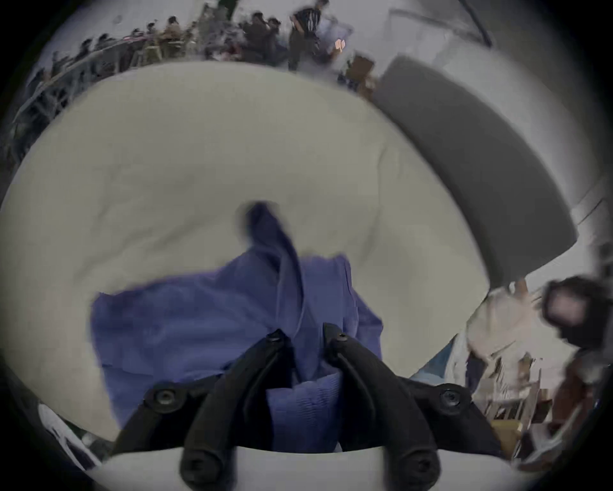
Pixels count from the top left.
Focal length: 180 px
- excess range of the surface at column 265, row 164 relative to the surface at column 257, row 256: 130 mm
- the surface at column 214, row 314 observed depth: 134 mm
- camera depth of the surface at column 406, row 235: 358 mm
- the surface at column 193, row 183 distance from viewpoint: 236 mm
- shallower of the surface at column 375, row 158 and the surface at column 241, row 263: The surface at column 241, row 263
